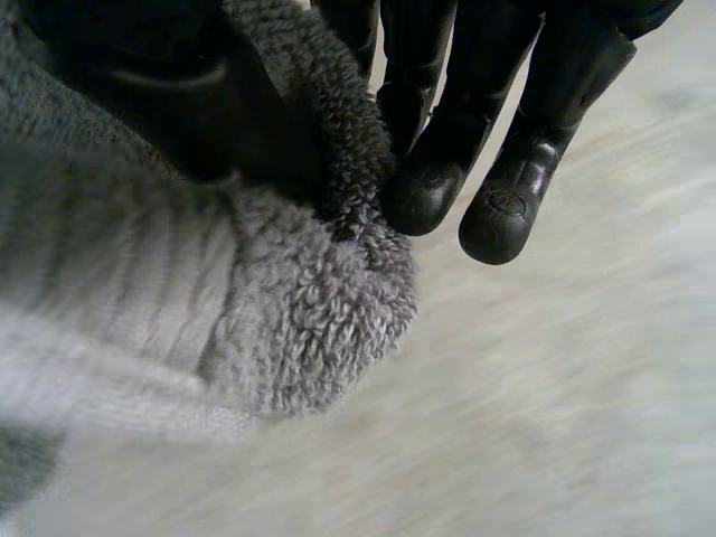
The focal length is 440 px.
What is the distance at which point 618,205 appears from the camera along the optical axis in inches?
25.06

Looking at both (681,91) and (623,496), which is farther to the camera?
(681,91)

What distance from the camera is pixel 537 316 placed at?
57.2 centimetres

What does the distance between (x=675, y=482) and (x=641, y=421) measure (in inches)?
2.85

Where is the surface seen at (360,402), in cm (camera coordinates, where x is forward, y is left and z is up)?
(52.3, -0.8, -16.3)

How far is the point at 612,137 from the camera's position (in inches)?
26.60

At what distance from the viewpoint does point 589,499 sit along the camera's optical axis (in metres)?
0.500

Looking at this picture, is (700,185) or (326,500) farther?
(700,185)

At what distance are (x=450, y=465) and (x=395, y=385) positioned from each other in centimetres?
10.8

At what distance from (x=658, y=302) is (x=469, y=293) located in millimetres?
260

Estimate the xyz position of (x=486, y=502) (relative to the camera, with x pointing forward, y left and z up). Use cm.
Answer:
(49.2, -14.8, -26.8)

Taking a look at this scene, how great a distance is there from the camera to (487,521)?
48.6cm

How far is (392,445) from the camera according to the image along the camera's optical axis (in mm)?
508

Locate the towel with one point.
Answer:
(280, 301)

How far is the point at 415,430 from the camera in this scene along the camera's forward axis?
0.515 m

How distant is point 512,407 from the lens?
530 millimetres

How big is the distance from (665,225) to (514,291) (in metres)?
0.259

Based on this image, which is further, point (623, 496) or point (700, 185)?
point (700, 185)
